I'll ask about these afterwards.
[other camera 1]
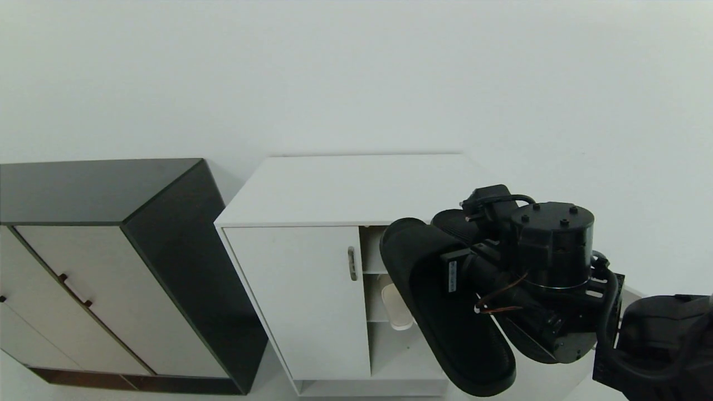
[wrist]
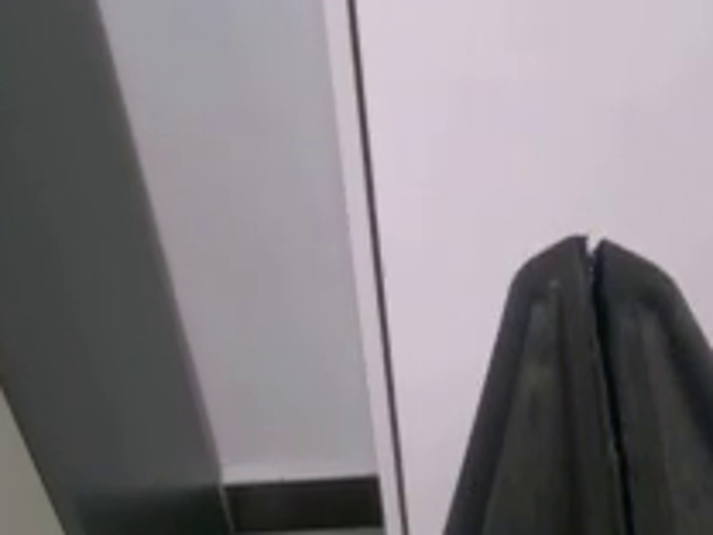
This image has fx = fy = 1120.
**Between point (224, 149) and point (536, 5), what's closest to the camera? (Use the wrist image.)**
point (536, 5)

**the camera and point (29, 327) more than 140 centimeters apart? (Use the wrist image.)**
no

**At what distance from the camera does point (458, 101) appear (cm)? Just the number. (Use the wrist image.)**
48.9

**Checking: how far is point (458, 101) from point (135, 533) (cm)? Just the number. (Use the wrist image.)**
44.4

